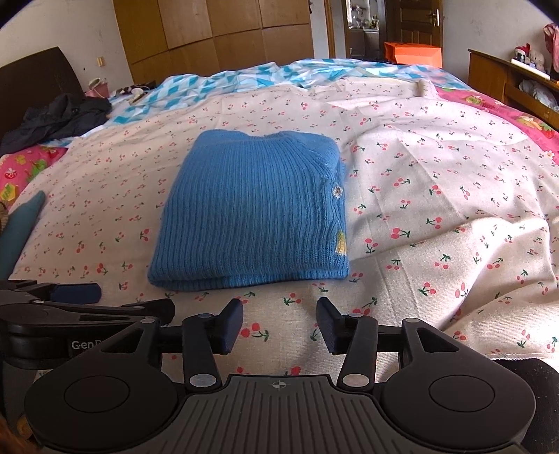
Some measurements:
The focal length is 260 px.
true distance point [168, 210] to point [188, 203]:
24 millimeters
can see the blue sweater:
true
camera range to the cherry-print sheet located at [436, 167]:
261 millimeters
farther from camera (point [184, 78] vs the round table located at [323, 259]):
no round table in this image
